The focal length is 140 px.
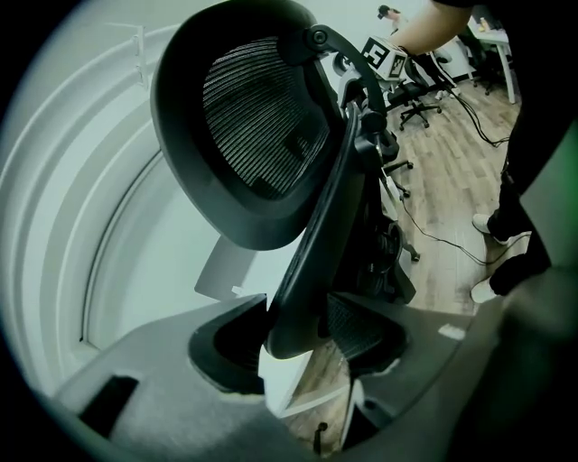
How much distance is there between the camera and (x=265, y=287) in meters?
0.639

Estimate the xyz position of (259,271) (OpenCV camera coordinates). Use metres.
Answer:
(-0.174, 0.227, 0.718)

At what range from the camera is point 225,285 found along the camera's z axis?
2.270 ft

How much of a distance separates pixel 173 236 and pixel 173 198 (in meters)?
0.268

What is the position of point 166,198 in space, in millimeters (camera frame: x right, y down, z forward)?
(-873, -217, 746)

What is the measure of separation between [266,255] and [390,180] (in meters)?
0.899

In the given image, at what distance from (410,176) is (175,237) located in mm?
2026

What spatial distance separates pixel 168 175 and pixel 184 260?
629 mm

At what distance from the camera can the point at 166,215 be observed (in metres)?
0.742

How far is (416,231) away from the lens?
0.828 metres

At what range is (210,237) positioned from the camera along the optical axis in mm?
910

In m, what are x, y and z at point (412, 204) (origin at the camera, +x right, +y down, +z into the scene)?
(1.005, -0.212, 0.907)

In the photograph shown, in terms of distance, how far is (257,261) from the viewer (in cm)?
76.7

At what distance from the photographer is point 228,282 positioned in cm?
70.5

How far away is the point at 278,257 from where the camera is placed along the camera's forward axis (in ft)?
2.219

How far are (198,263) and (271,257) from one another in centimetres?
57.1

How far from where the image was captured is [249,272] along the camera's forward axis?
76.6cm
